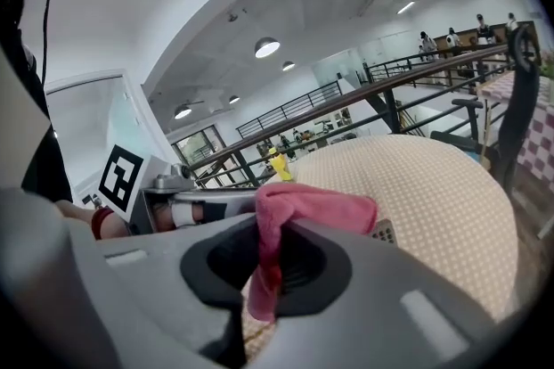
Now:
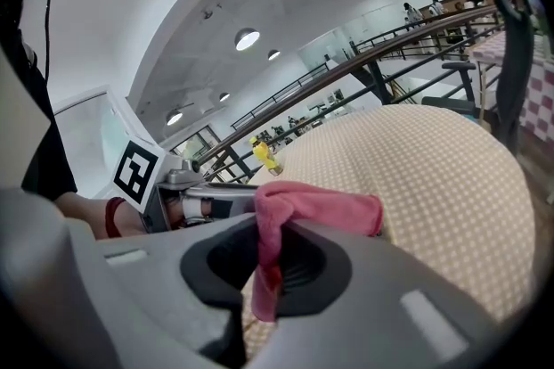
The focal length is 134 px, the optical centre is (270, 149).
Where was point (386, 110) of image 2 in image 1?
[397, 140]
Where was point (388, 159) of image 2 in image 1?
[396, 185]
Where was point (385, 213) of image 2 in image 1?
[391, 232]
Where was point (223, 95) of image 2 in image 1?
[233, 98]
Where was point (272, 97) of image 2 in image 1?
[281, 107]
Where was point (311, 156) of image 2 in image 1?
[324, 173]
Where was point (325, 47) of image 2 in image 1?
[338, 65]
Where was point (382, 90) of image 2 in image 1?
[393, 119]
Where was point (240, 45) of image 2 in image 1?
[260, 52]
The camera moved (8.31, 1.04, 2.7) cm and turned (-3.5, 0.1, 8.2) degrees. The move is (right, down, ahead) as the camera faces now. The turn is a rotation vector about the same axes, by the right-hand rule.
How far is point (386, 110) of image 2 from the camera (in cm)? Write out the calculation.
In image 1: (397, 140)
Lens distortion: too large to triangulate
Depth by eye ≈ 47.7 cm
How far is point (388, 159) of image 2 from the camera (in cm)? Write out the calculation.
In image 1: (396, 185)
Lens distortion: too large to triangulate
Depth by eye ≈ 31.7 cm
